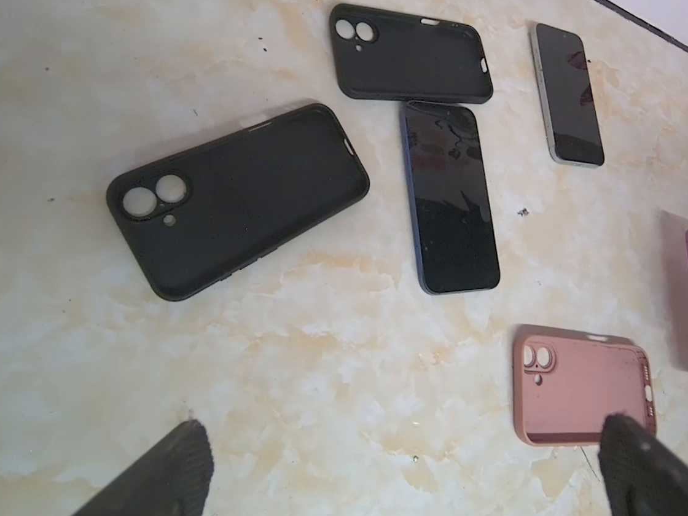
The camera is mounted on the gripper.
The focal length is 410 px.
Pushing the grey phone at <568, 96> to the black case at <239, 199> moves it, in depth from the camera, closer
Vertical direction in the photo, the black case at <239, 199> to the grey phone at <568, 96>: up.
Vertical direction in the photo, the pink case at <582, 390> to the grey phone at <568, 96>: up.
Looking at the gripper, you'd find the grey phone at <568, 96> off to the right in this shot.
